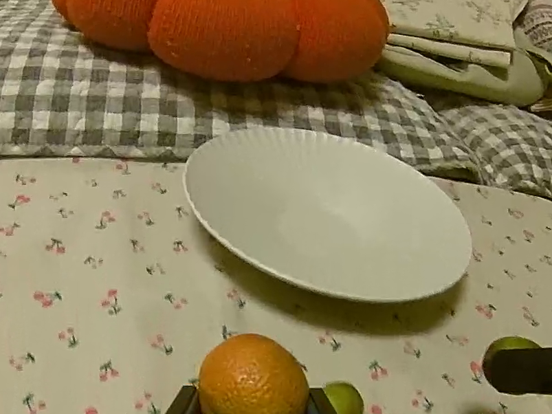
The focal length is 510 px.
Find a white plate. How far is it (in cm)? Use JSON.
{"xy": [322, 212], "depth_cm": 40.5}
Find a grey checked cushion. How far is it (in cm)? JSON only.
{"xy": [521, 150], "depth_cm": 53.1}
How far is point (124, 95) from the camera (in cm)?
41.2
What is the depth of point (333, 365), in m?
0.29
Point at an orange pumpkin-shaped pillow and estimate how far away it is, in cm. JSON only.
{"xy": [216, 10], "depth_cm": 38.2}
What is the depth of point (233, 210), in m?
0.36
